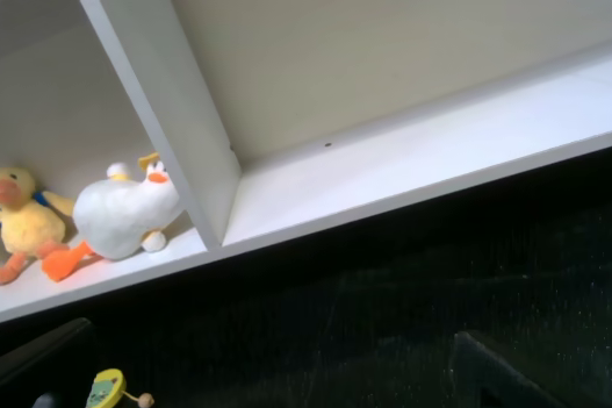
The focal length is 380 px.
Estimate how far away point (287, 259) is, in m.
0.42
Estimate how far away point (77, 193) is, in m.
0.47
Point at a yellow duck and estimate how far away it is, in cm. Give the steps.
Position in the image: (27, 222)
Opposite edges: (18, 276), (30, 174)
Apparent size = √((30 − 18)² + (276 − 174)²) = 103 px
Actual size ≈ 11.7 cm
Depth = focal length × actual size / apparent size = 380 × 11.7 / 103 = 43.2 cm
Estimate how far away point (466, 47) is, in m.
0.43
